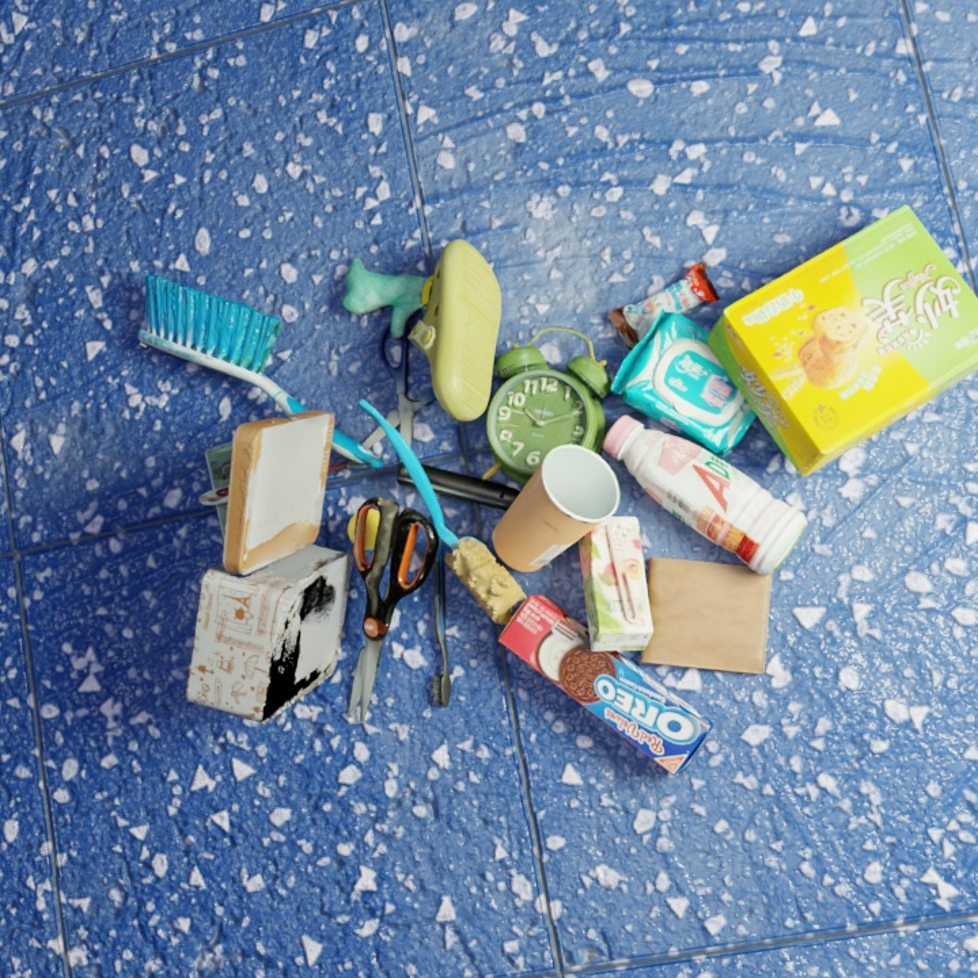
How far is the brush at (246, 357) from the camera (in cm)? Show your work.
Edge pixels: (143, 327), (382, 463)
True span across the view: about 27.7 cm
Apparent span = sqrt((382 - 143)^2 + (463 - 327)^2) = 275 px
Focal length: about 1250 px
Depth = focal length * true span / apparent span = 1250 * 27.7 / 275 = 125.9 cm
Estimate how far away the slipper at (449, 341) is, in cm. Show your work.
Edge pixels: (465, 241), (445, 410)
True span across the view: about 16.3 cm
Apparent span = sqrt((465 - 445)^2 + (410 - 241)^2) = 170 px
Depth = focal length * true span / apparent span = 1250 * 16.3 / 170 = 119.9 cm
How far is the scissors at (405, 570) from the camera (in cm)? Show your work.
Edge pixels: (366, 501), (363, 721)
True span across the view: about 20.9 cm
Apparent span = sqrt((366 - 363)^2 + (721 - 501)^2) = 220 px
Depth = focal length * true span / apparent span = 1250 * 20.9 / 220 = 118.8 cm
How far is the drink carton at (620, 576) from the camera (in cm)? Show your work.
Edge pixels: (608, 517), (625, 652)
True span across the view: about 12.4 cm
Apparent span = sqrt((625 - 608)^2 + (652 - 517)^2) = 136 px
Depth = focal length * true span / apparent span = 1250 * 12.4 / 136 = 114.0 cm
